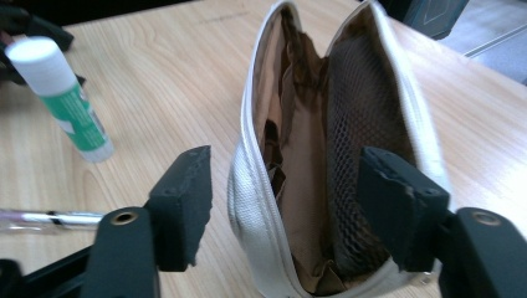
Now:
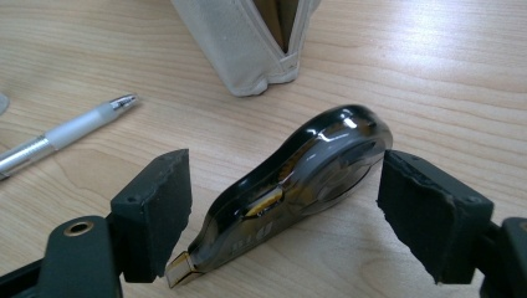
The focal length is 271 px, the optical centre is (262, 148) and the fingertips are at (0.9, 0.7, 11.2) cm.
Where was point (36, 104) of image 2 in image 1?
[125, 169]
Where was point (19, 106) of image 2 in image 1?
[115, 161]
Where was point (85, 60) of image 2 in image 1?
[179, 150]
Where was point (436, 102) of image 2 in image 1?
out of view
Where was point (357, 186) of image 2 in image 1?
out of view
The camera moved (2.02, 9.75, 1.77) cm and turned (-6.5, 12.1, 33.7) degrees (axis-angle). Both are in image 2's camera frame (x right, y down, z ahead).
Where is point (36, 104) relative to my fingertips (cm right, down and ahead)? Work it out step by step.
Same point in image 1: (125, 169)
Lens distortion: small
Without the rotation = (125, 169) rotated by (6.5, -12.1, -33.7) degrees = (82, 239)
Shift in y = 239 - 104 = 135 px
Pixels from centre = 239 - 148 = 91 px
Depth = (focal length * move down - pixels from centre * move ahead) / shift = (271 * 9.75 - 91 * 1.77) / 135 = (2642.25 - 161.07) / 135 = 2481.18 / 135 = 18.4 cm
Right of the camera: about -15.5 cm
Down from the camera: about -3.0 cm
From the fingertips = (right, down, depth) - fingertips = (-15.5, -3.0, 18.4) - (0.9, 0.7, 11.2) = (-16.4, -3.7, 7.2) cm
Would the fingertips close on that exact spot? no
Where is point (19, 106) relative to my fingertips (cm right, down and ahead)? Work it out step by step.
Same point in image 1: (115, 161)
Lens distortion: small
Without the rotation = (115, 161) rotated by (6.5, -12.1, -33.7) degrees = (66, 239)
Shift in y = 239 - 106 = 133 px
Pixels from centre = 239 - 148 = 91 px
Depth = (focal length * move down - pixels from centre * move ahead) / shift = (271 * 9.75 - 91 * 1.77) / 133 = (2642.25 - 161.07) / 133 = 2481.18 / 133 = 18.7 cm
Right of the camera: about -17.0 cm
Down from the camera: about -3.0 cm
From the fingertips = (right, down, depth) - fingertips = (-17.0, -3.0, 18.7) - (0.9, 0.7, 11.2) = (-17.9, -3.7, 7.5) cm
Would the fingertips close on that exact spot? no
